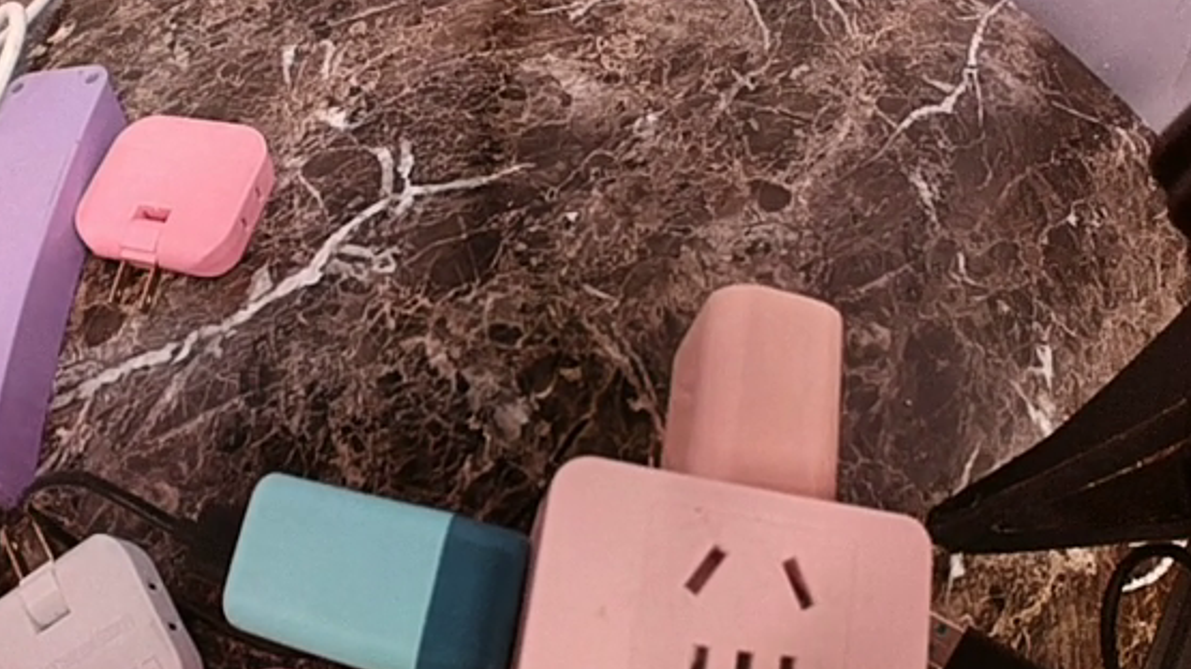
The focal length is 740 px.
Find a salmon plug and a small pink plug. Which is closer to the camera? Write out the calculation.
Salmon plug: at (754, 384), depth ≈ 12.5 cm
Small pink plug: at (172, 194), depth ≈ 20.9 cm
Comparison: 12.5 < 20.9
Closer to the camera: salmon plug
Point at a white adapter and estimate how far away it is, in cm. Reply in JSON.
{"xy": [71, 655], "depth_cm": 15.2}
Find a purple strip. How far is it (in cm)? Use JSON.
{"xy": [20, 279], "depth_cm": 17.3}
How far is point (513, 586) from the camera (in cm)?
10.6
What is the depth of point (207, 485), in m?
0.195
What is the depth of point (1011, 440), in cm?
25.5
